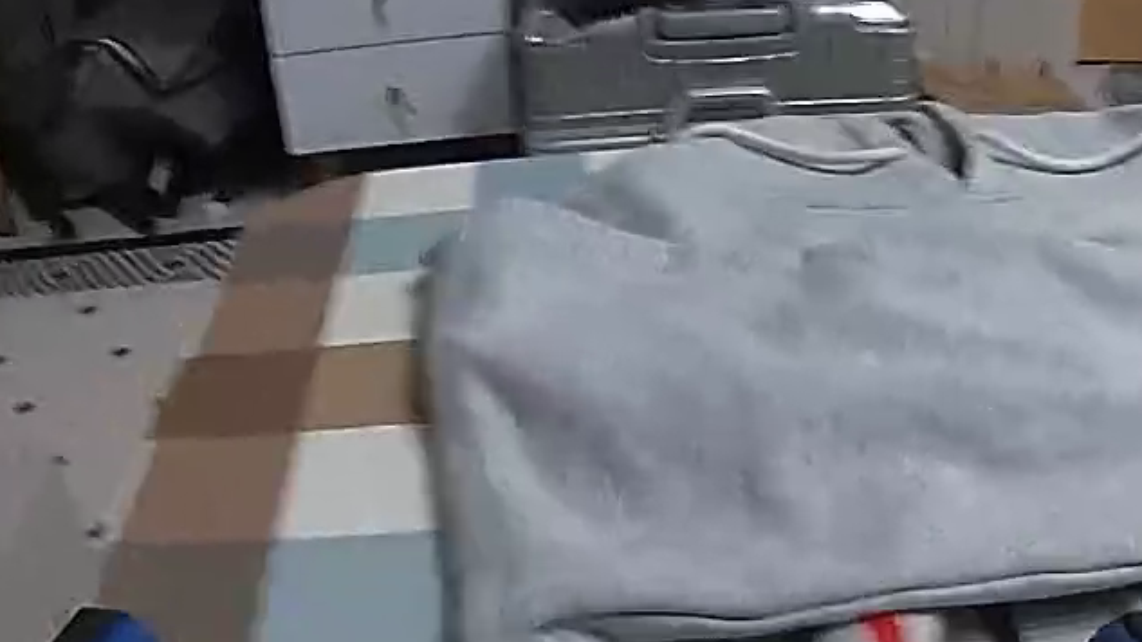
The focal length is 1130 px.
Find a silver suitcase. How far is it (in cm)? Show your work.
Location: (664, 69)
Edges: (519, 82), (915, 59)
Apparent size = sqrt((915 - 519)^2 + (82 - 59)^2) = 397 px
Physical size ≈ 47.9 cm
Depth = focal length * physical size / apparent size = 1130 * 47.9 / 397 = 136.3 cm
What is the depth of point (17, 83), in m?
1.588
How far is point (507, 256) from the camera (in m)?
0.474
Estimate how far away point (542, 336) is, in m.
0.422
